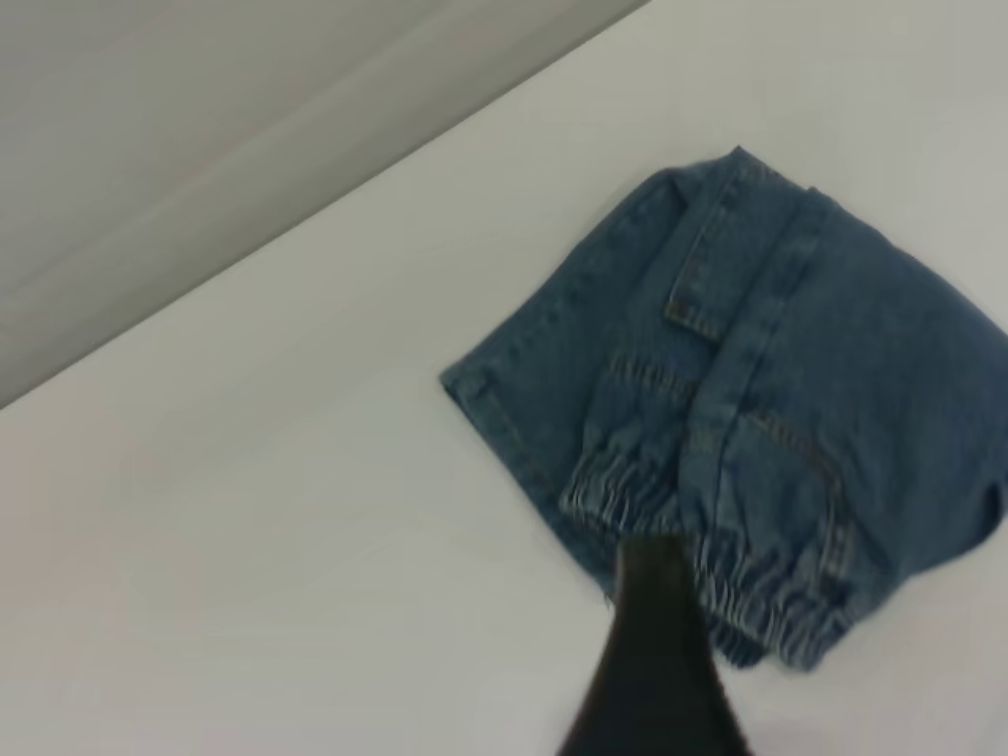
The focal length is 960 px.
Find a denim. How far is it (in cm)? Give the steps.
Pixel: (736, 374)
Opposite edges: (588, 237), (910, 573)
Size in pixels = √((910 − 588)² + (573 − 237)²) = 465 px
True size ≈ 27.9 cm
Distance = focal length × true size ÷ size in pixels = 960 × 27.9 ÷ 465 = 57.6 cm
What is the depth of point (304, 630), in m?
0.593
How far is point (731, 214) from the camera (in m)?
0.598
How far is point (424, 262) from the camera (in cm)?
66.4
